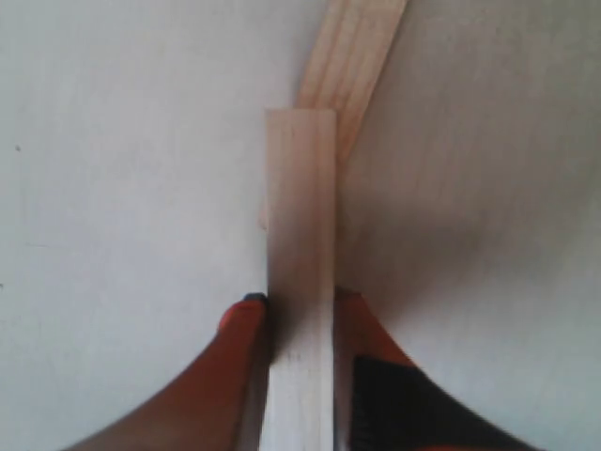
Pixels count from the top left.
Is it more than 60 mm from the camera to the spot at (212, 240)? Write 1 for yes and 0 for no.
1

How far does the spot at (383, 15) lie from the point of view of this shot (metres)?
Roughly 0.110 m.

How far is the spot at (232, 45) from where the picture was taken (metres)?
Roughly 0.124 m.

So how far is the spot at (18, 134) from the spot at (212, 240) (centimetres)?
Roughly 7.4 cm.

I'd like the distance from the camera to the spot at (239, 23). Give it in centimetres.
Roughly 12.3 cm.

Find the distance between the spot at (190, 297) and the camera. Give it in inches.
Roughly 5.4 in.

